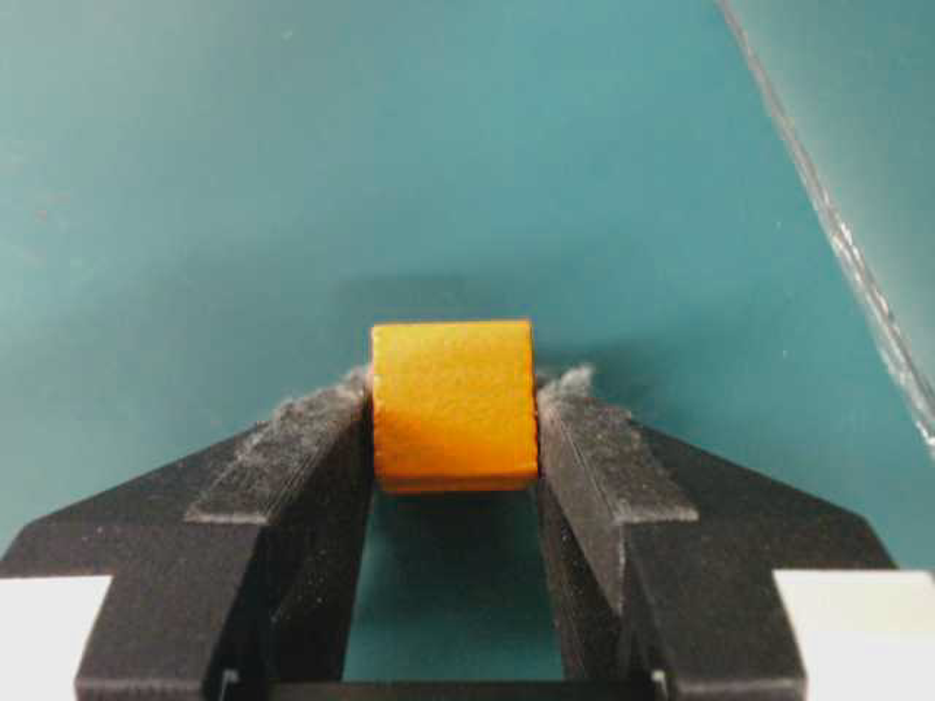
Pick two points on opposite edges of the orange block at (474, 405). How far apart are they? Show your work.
Physical size ≈ 2.6 cm
Opposite edges: (372, 409), (534, 403)
Apparent size = √((534 − 372)² + (409 − 403)²) = 162 px
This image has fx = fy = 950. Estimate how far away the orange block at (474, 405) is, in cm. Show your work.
Depth = focal length × physical size ÷ apparent size = 950 × 2.6 ÷ 162 = 15.2 cm
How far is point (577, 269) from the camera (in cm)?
18.3
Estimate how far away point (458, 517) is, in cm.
16.9
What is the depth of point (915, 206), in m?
0.183
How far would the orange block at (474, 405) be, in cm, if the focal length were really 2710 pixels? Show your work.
Depth = focal length × physical size ÷ apparent size = 2710 × 2.6 ÷ 162 = 43.5 cm
